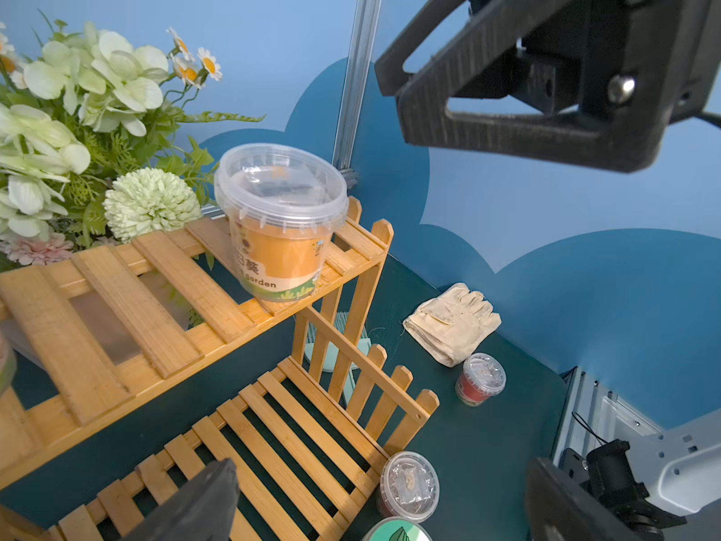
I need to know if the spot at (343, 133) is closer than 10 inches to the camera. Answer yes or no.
No.
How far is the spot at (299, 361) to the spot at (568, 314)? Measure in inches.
The real-world distance between the spot at (299, 361) and the spot at (568, 314) is approximately 20.6 inches.
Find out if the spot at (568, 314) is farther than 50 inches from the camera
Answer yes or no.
No.
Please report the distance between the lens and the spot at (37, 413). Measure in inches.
Looking through the camera, the spot at (37, 413) is about 4.9 inches away.
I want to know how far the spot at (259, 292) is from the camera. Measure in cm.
The spot at (259, 292) has a depth from the camera of 18.8 centimetres.
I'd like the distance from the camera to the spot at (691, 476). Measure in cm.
From the lens, the spot at (691, 476) is about 27.0 centimetres away.
